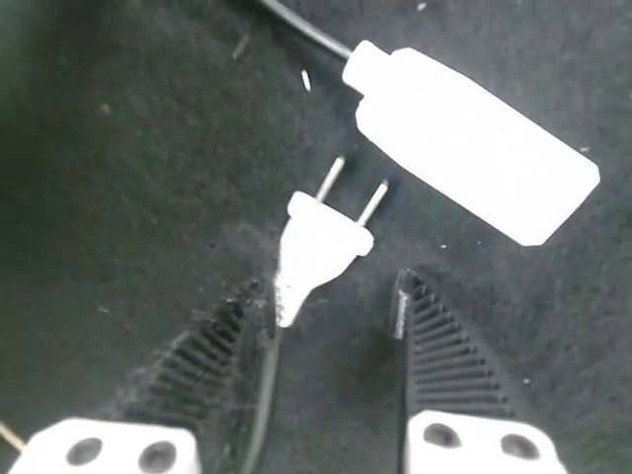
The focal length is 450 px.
The point at (x=289, y=446) has a depth from the camera of 15.6 centimetres.
The camera's distance to the white outlet socket located at (x=474, y=163) comes out to 10.6 centimetres.
The z-distance from the camera to the point at (x=555, y=133) is 12.0 centimetres.
From the lens, the point at (x=455, y=51) is about 11.3 centimetres away.
The point at (x=68, y=161) lies at roughly 12.5 centimetres from the camera.
Measured point to point, the white outlet socket located at (x=474, y=163) and the point at (x=434, y=311) are 3.7 centimetres apart.
The camera sees the point at (x=553, y=395) at a depth of 14.7 centimetres.
